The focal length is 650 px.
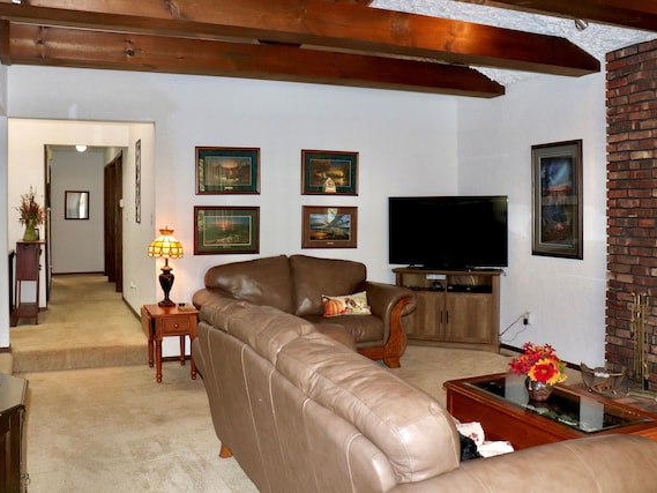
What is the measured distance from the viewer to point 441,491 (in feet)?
5.28

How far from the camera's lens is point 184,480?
3406mm

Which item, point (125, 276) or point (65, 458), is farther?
point (125, 276)

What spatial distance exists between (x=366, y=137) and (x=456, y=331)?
2240mm

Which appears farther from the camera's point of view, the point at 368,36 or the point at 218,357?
the point at 368,36

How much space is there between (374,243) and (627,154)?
2.68 m

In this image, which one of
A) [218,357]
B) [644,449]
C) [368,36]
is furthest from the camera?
[368,36]

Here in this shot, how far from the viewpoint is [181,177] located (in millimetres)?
6143

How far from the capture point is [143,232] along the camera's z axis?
275 inches

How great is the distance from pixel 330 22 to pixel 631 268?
307 centimetres

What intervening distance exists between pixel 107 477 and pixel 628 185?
14.4 feet

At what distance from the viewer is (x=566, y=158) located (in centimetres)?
594

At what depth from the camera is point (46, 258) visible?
839 cm

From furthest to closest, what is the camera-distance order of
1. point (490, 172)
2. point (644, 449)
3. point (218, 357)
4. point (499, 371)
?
point (490, 172) > point (499, 371) > point (218, 357) > point (644, 449)

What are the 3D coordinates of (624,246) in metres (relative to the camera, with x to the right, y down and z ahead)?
(2.40, 0.00, 5.34)

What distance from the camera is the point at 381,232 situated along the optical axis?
23.1 feet

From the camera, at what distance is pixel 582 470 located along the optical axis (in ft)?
6.04

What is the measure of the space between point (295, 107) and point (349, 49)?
6.04 ft

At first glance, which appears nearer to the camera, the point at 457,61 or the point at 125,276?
the point at 457,61

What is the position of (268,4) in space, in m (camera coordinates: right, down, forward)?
(-0.39, -1.59, 4.26)

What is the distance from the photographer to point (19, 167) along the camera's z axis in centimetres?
826

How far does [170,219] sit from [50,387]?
6.04 ft

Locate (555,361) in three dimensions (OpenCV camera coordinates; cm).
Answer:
(125, 63, 358)
